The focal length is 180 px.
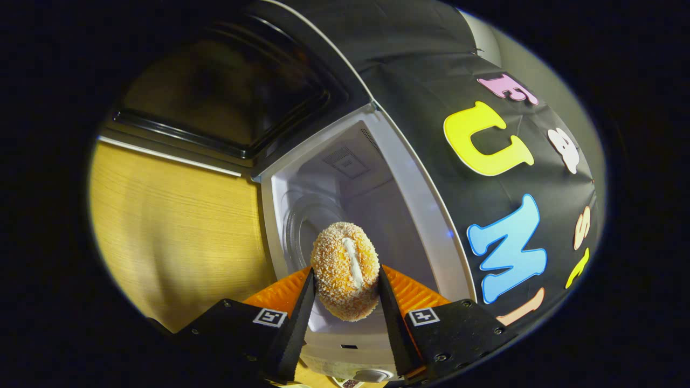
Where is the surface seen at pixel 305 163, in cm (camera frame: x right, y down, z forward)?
(-6.4, -6.2, 26.3)

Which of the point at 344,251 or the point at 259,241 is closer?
the point at 344,251

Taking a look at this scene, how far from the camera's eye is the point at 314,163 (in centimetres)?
28.4

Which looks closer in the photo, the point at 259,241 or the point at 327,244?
the point at 327,244

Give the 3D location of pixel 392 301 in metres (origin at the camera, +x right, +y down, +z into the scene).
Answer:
(0.027, 0.068, 0.080)

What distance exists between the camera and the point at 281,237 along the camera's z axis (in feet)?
0.741

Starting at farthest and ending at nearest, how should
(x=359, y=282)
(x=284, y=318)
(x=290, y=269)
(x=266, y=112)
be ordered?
1. (x=290, y=269)
2. (x=266, y=112)
3. (x=359, y=282)
4. (x=284, y=318)

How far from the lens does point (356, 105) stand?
0.186 m

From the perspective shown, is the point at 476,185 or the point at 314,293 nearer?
the point at 314,293

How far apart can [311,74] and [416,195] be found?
0.173 metres

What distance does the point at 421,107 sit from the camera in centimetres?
51.4

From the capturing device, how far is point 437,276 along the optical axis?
4.30 inches

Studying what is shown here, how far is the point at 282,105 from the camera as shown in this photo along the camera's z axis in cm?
16.8

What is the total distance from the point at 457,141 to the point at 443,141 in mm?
48

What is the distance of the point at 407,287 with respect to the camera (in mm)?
94

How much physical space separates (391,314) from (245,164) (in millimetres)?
265

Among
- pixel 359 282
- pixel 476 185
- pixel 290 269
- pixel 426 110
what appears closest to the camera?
pixel 359 282

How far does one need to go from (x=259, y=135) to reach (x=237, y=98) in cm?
7.4

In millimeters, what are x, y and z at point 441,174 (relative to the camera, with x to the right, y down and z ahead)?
(290, -78, 458)

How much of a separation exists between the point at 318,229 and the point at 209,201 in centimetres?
18.5

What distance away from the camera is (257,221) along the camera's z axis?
252 millimetres

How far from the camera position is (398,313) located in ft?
0.225

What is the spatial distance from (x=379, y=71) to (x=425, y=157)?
514mm
